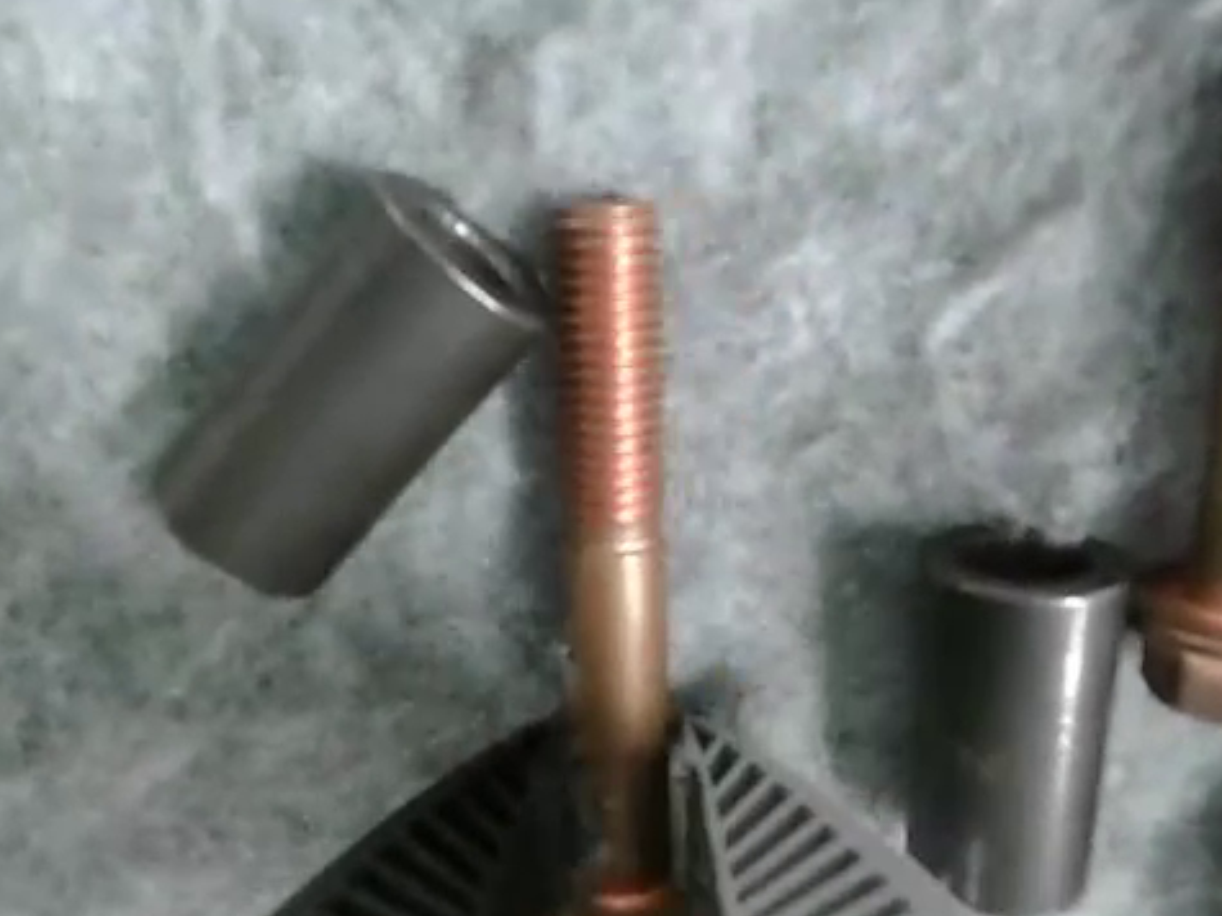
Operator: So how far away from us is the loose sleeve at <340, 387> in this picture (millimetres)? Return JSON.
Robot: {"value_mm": 92}
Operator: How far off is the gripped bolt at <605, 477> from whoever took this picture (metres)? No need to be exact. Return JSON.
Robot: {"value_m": 0.10}
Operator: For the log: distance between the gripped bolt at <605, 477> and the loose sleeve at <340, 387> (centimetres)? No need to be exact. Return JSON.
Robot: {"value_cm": 2}
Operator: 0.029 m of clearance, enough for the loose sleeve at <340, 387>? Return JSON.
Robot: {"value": true}
